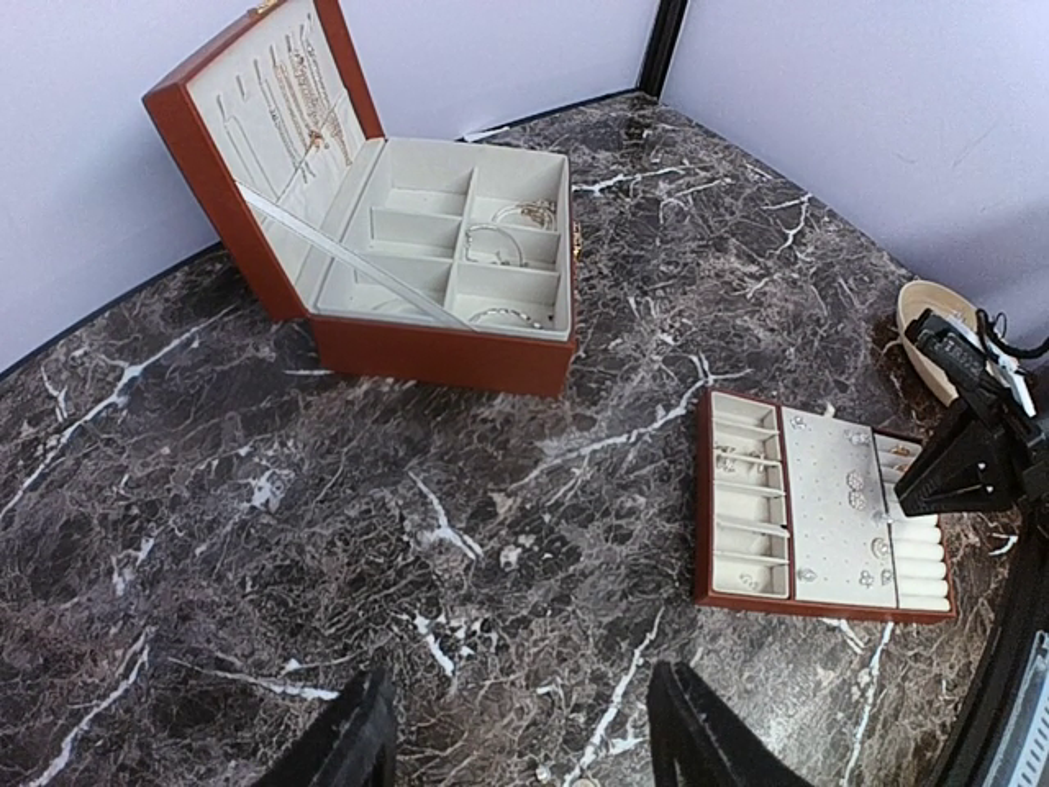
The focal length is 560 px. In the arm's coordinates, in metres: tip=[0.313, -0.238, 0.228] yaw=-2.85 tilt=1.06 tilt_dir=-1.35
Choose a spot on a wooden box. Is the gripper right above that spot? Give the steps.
Wooden box: pixel (423, 258)
Spot straight below the gripper: (471, 735)
Gap right in the picture ~ -0.049 m
Gap up in the picture ~ 0.316 m
Picture right, in the arm's axes = (cos(yaw), sin(yaw)) = (cos(-2.85), sin(-2.85)) = (-0.958, -0.287)
Picture up, in the arm's axes = (-sin(yaw), cos(yaw)) = (0.287, -0.958)
Move = gap right * picture right + gap up * picture up = -0.049 * (-0.958, -0.287) + 0.316 * (0.287, -0.958) = (0.138, -0.289) m
New position = tip + move = (0.313, -0.238) + (0.138, -0.289) = (0.451, -0.527) m
Length of the move = sqrt(0.138**2 + (-0.289)**2) = 0.320 m
Lined up (within 0.02 m)? 0.320 >= 0.02, so no
